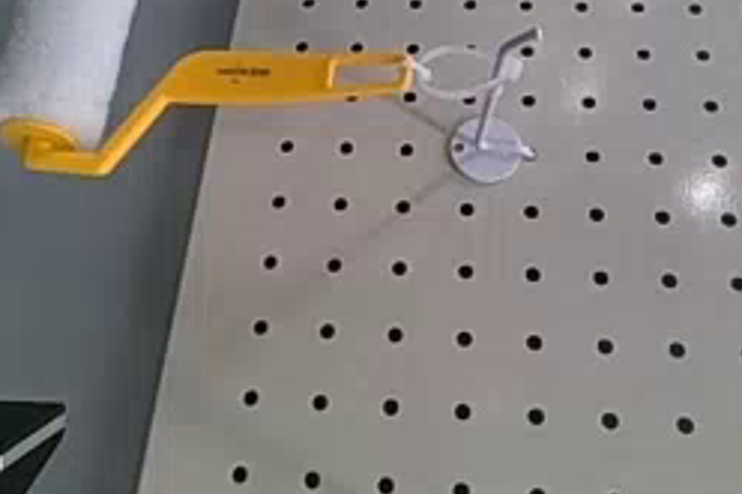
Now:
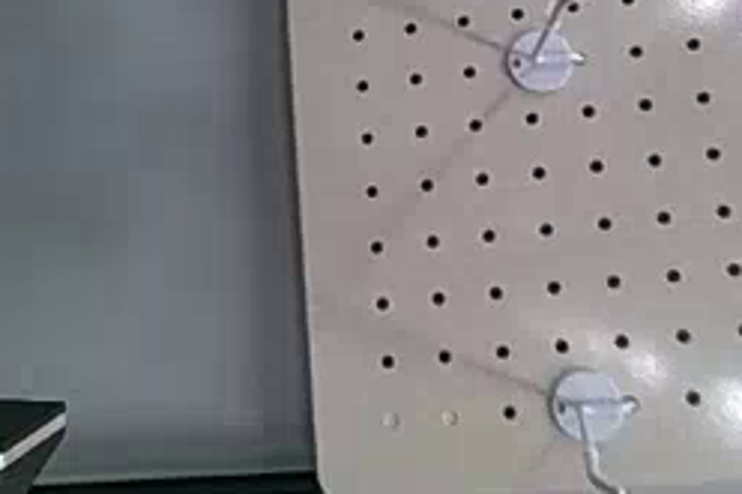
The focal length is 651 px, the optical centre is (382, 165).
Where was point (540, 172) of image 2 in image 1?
[466, 270]
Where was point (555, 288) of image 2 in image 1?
[463, 413]
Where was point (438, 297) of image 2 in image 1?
[319, 401]
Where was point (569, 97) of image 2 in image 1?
[512, 193]
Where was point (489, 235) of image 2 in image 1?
[395, 334]
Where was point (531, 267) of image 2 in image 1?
[438, 382]
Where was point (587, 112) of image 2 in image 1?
[530, 212]
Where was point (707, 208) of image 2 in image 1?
[657, 343]
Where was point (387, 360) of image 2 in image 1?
[239, 473]
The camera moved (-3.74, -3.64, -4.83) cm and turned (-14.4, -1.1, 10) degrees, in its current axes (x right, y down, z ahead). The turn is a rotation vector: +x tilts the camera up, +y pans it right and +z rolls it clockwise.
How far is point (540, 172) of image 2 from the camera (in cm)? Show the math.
Same point in image 1: (466, 270)
Lens distortion: small
Corrected for the turn = (466, 270) rotated by (14.4, 1.1, -10) degrees = (481, 89)
Disparity in y = 89 - 172 = -83 px
Pixels from centre = 89 - 165 = -76 px
Depth = (focal length * move down - pixels from centre * move ahead) / disparity = (651 * (-3.64) - (-76) * (-4.83)) / (-83) = (-2369.64 - 367.08) / (-83) = -2736.72 / (-83) = 33.0 cm
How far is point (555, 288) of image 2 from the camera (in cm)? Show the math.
Same point in image 1: (463, 413)
Lens distortion: small
Corrected for the turn = (463, 413) rotated by (14.4, 1.1, -10) degrees = (497, 222)
Disparity in y = 222 - 288 = -66 px
Pixels from centre = 222 - 165 = 57 px
Depth = (focal length * move down - pixels from centre * move ahead) / disparity = (651 * (-3.64) - 57 * (-4.83)) / (-66) = (-2369.64 - (-275.31)) / (-66) = -2094.33 / (-66) = 31.7 cm
